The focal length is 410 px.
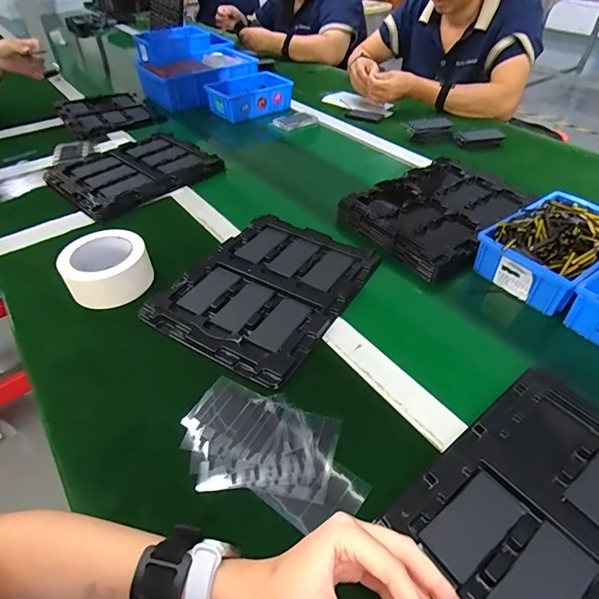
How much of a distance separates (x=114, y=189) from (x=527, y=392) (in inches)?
28.16

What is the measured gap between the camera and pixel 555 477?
36.4cm

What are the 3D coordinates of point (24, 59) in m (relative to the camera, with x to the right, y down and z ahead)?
(-0.589, -0.514, 0.877)

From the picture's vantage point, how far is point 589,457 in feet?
1.240

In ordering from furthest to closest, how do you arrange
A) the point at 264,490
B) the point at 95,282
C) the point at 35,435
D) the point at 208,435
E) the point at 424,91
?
the point at 35,435 > the point at 424,91 > the point at 95,282 > the point at 208,435 > the point at 264,490

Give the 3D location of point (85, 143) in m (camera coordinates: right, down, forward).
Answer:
(-0.467, -0.339, 0.893)

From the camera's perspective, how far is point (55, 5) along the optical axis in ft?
5.305

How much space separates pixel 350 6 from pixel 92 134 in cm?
108.7

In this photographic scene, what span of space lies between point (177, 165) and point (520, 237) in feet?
2.079

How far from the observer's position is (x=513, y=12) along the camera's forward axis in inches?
41.08

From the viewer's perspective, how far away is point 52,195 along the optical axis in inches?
29.92

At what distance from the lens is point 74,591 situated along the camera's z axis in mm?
285

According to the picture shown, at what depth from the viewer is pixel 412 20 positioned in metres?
1.210

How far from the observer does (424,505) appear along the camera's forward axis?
348 millimetres

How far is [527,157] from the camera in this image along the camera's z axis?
2.810 feet

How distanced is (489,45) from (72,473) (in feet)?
4.203

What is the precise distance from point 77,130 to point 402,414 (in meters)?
0.962

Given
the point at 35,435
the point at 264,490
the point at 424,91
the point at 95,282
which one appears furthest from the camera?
the point at 35,435

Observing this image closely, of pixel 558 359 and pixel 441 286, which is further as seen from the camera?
pixel 441 286

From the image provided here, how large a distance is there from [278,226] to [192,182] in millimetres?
238

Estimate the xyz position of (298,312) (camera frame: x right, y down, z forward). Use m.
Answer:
(-0.001, 0.017, 0.523)

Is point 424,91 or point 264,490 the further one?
point 424,91

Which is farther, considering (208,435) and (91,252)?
(91,252)
